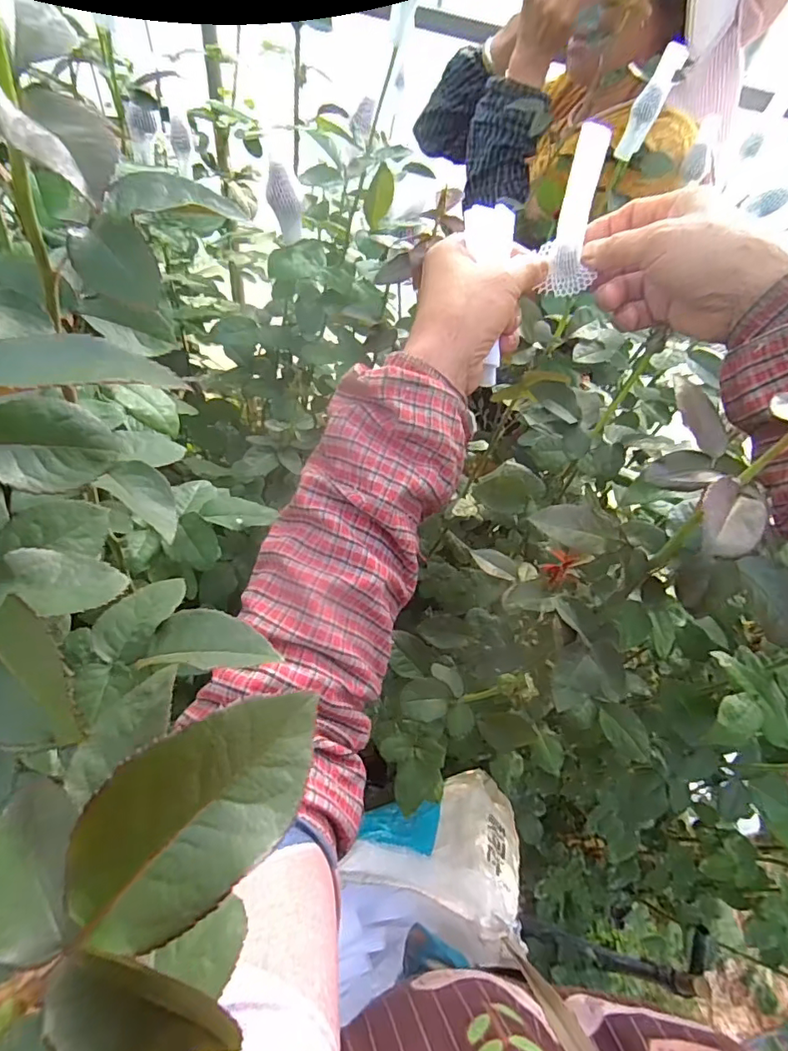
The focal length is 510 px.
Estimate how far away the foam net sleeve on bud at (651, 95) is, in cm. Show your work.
Edges: (682, 43), (617, 160)
Physical size ~ 14.7 cm
Size in the image = sqrt((682 - 617)**2 + (160 - 43)**2) = 134 px
Distance from the camera = focal length * physical size / size in the image = 510 * 14.7 / 134 = 55.9 cm
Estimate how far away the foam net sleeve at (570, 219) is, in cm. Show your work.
Edges: (586, 121), (561, 297)
Physical size ~ 11.7 cm
Size in the image = sqrt((586 - 561)**2 + (297 - 121)**2) = 178 px
Distance from the camera = focal length * physical size / size in the image = 510 * 11.7 / 178 = 33.5 cm
